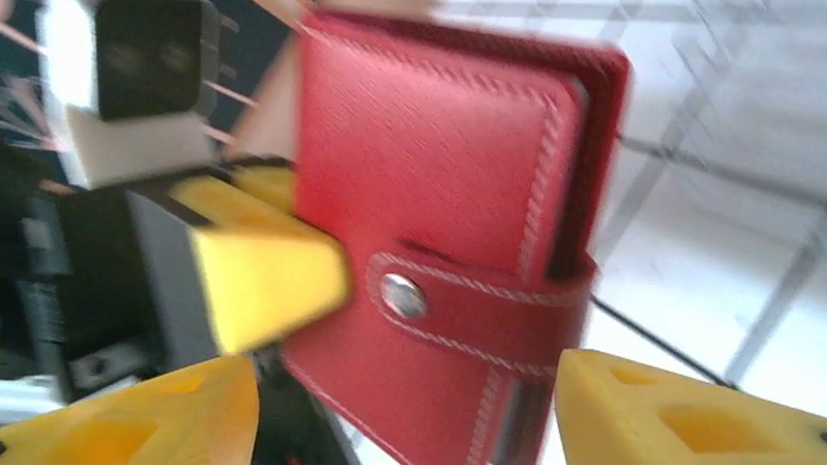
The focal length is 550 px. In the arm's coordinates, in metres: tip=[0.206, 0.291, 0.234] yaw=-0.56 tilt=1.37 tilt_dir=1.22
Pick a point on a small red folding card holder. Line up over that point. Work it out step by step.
Small red folding card holder: pixel (453, 158)
Spot straight below the gripper: below the image
Gap right in the image ≈ 0.020 m
Gap up in the image ≈ 0.036 m
Image right, in the arm's axes = (cos(yaw), sin(yaw)) = (cos(-0.56), sin(-0.56)) = (0.847, -0.531)
Image up, in the arm's axes = (-sin(yaw), cos(yaw)) = (0.531, 0.847)
Move = gap right * image right + gap up * image up = 0.020 * (0.847, -0.531) + 0.036 * (0.531, 0.847) = (0.036, 0.020) m
Goal = tip + move = (0.206, 0.291) + (0.036, 0.020) = (0.242, 0.311) m
Distance to move = sqrt(0.036^2 + 0.020^2) = 0.041 m
Already lined up (within 0.02 m)? 0.041 >= 0.02, so no
